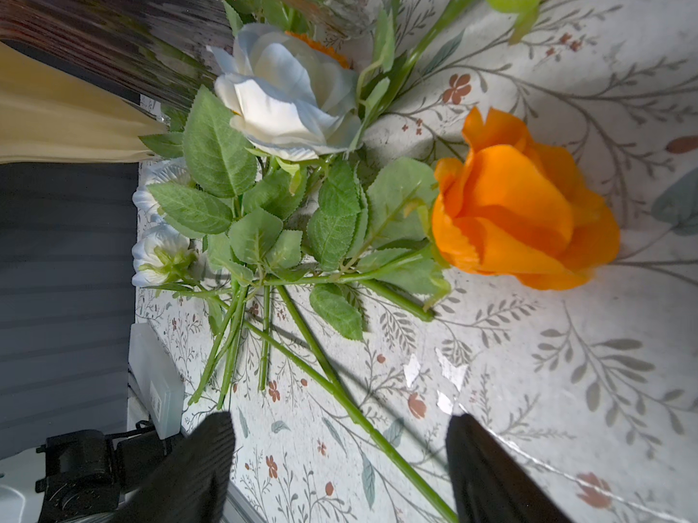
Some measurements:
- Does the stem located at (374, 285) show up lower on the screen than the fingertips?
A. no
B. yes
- A
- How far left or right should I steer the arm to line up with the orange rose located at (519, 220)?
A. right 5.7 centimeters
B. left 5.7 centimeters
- A
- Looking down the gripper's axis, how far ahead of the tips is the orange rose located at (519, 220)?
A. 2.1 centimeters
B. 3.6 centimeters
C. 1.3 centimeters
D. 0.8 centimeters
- B
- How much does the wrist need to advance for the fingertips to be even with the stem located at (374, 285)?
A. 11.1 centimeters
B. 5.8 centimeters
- A
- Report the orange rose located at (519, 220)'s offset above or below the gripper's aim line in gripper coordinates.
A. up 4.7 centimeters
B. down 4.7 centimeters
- A
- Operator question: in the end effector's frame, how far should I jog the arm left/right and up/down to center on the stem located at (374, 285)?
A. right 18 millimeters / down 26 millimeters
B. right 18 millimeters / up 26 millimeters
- A
